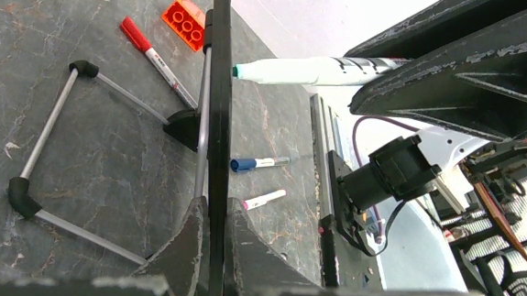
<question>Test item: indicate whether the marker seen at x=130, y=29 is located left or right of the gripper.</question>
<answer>left</answer>
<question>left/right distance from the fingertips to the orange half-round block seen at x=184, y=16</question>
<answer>It comes to 4.7 cm left.</answer>
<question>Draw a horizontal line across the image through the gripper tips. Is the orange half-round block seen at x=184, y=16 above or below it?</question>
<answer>In the image, the orange half-round block seen at x=184, y=16 is above the gripper tips.</answer>
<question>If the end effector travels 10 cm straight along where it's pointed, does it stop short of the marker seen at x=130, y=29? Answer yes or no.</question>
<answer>yes</answer>
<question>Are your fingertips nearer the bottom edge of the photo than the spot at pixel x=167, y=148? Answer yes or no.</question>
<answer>Yes.</answer>
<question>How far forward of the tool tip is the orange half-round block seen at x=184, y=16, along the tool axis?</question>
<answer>Approximately 37.4 cm.</answer>
